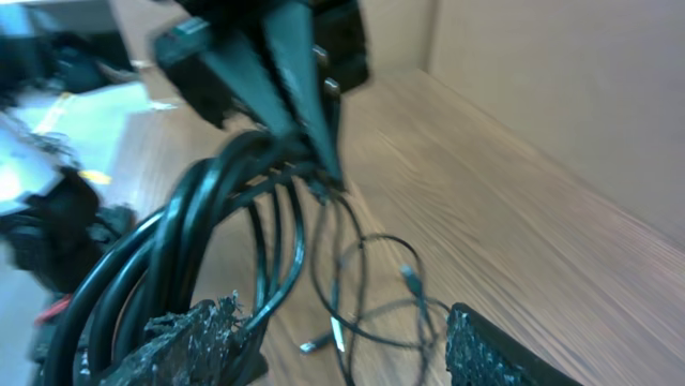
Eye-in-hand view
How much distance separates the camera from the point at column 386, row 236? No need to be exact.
52 centimeters
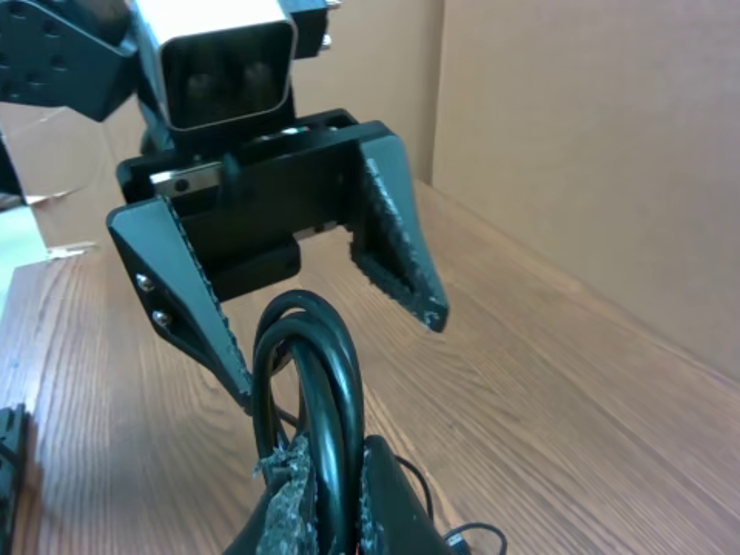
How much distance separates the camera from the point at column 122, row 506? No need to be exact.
46 centimeters
